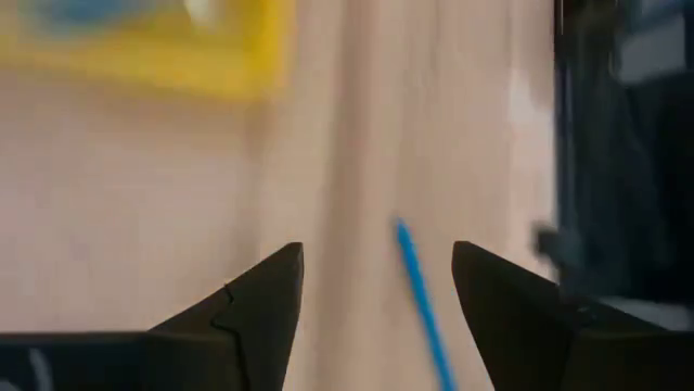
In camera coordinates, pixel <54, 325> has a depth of 18.0 cm.
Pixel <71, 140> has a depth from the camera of 19.4 cm.
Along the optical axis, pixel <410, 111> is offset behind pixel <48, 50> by 7.0 cm.
